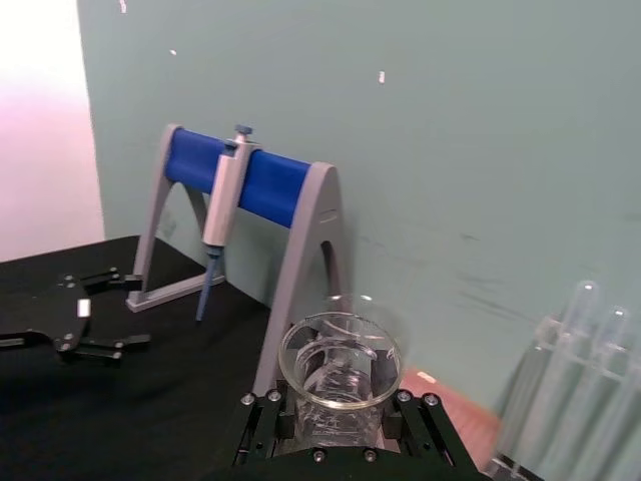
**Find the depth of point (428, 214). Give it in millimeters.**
421 mm.

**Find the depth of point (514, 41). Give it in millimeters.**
330 mm.

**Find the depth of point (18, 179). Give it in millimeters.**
902 mm.

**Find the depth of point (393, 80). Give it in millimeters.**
413 mm.

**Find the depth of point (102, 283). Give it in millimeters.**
405 mm.

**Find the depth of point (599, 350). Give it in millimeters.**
336 mm.

